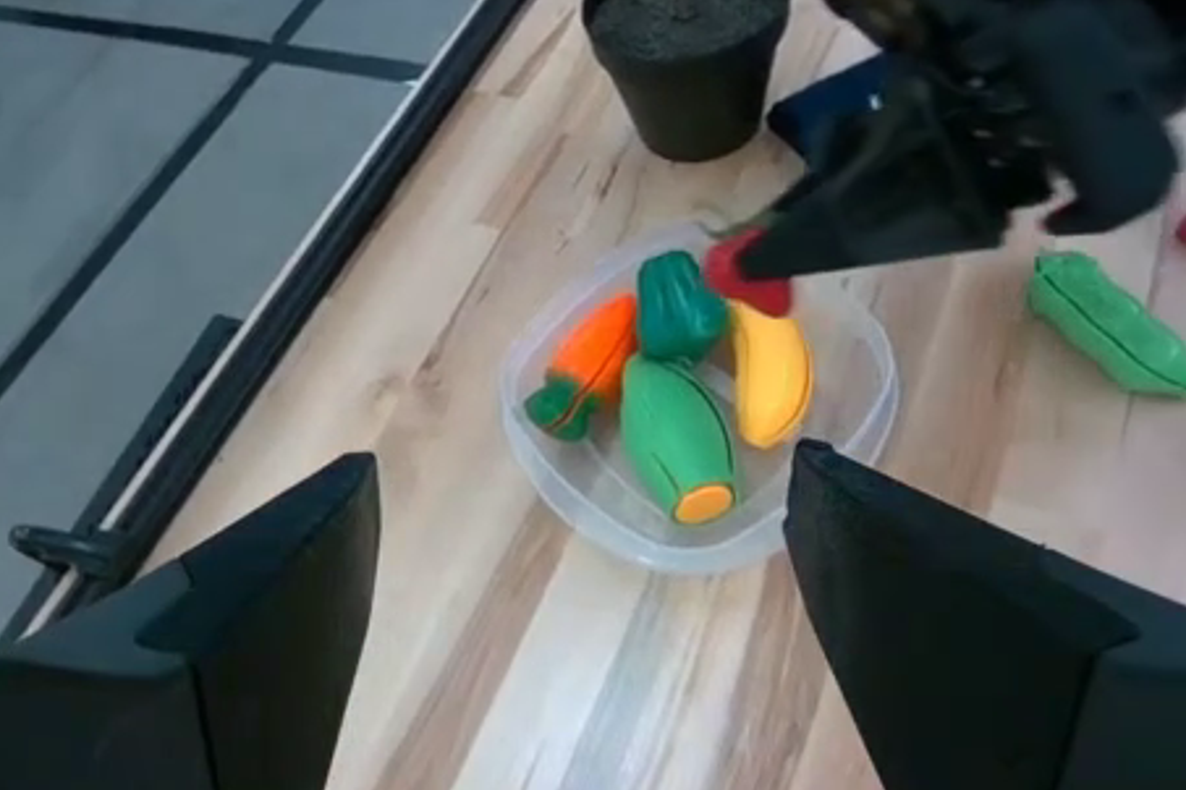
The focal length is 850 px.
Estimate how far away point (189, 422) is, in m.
0.520
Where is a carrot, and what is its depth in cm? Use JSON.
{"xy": [587, 351], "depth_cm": 44.3}
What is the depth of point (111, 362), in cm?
177.8
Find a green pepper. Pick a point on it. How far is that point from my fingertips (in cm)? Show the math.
Where the fingertips would meet: at (576, 486), depth: about 11.0 cm
Green pepper: at (676, 304), depth: about 42.4 cm
Forward = object depth - fingertip depth = 42.4 - 11.0 = 31.4 cm
Right of the fingertips: about 7.9 cm
Down from the fingertips: about -3.6 cm
Distance = sqrt(forward^2 + right^2 + down^2) = sqrt(31.4^2 + 7.9^2 + (-3.6)^2) = 32.6 cm
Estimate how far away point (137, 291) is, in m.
1.875
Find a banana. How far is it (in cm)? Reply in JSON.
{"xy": [771, 375], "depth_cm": 41.4}
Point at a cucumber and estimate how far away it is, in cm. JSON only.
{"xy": [1114, 325], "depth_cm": 39.2}
